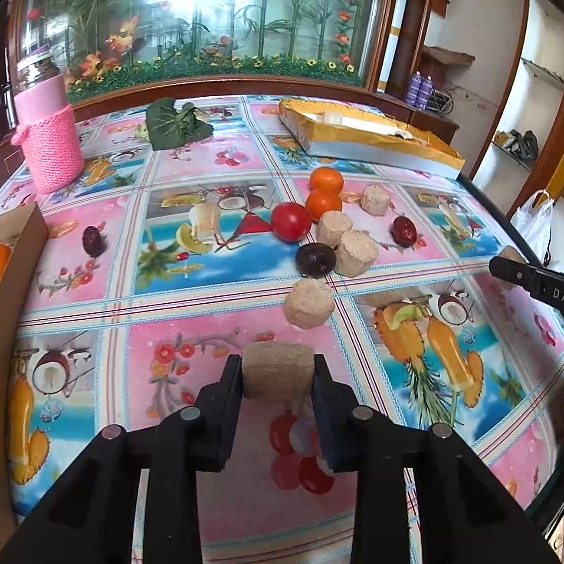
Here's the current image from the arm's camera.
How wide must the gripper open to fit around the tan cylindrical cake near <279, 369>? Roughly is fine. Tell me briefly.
Approximately 3 centimeters.
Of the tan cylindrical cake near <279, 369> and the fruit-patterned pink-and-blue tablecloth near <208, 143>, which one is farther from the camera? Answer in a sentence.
The fruit-patterned pink-and-blue tablecloth sits farther back.
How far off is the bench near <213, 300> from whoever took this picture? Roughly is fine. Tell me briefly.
Estimated at 16 centimeters.
